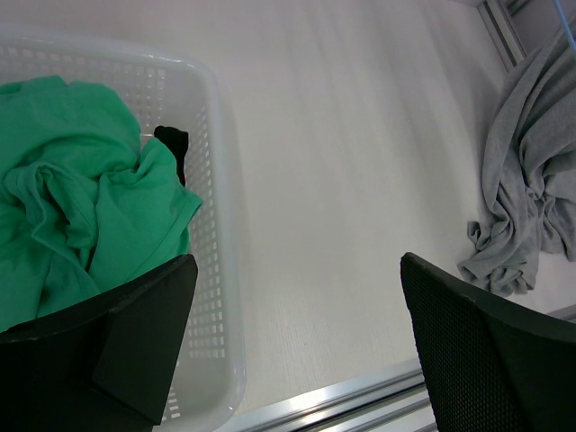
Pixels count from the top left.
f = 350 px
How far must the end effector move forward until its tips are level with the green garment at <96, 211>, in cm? 8 centimetres
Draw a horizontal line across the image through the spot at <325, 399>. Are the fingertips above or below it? above
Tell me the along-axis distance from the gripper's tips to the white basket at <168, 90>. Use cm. 26 centimetres
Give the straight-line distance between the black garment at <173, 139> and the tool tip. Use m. 0.28 metres
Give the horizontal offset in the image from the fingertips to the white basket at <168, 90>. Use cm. 14 centimetres to the left
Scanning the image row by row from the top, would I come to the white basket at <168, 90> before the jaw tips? yes
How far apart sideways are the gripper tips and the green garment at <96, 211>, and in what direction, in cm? 14 centimetres to the left
